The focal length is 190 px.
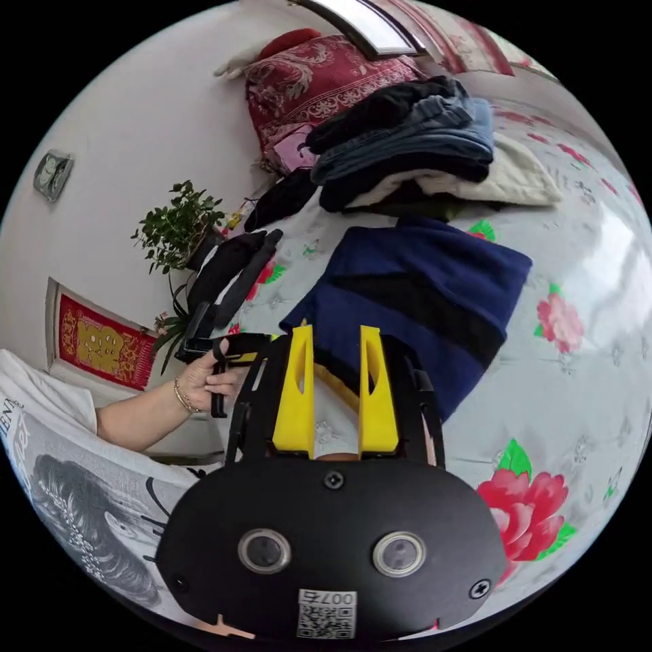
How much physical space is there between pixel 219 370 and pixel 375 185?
0.43 m

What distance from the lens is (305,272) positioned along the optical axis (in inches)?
16.90

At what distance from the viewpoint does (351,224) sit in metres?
0.41

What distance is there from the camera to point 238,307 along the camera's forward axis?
55.3 cm

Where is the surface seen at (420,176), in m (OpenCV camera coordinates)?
(0.166, -0.278, 0.246)

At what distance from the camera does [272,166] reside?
2.606 ft

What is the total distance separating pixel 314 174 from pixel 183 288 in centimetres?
111.4

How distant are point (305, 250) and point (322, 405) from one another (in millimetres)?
381

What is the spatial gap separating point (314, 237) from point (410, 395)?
1.596 feet

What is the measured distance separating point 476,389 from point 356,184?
1.348ft

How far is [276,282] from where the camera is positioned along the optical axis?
48.1 centimetres

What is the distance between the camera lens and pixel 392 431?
62 mm

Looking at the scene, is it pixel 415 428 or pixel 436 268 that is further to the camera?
pixel 436 268

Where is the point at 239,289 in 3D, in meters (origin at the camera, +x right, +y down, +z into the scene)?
(-0.271, -0.136, 0.548)

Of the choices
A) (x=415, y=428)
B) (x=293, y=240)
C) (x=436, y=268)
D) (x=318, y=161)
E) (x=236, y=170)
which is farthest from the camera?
(x=236, y=170)

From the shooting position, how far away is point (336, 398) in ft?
0.86

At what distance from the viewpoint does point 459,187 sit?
0.21m

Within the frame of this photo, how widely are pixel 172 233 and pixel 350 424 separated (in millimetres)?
969

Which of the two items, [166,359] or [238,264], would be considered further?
[166,359]

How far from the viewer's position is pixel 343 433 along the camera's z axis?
0.23 m

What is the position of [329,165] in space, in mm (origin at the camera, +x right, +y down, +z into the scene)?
(5, -345, 302)

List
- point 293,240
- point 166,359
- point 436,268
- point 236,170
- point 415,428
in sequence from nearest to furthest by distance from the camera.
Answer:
point 415,428 → point 436,268 → point 293,240 → point 236,170 → point 166,359
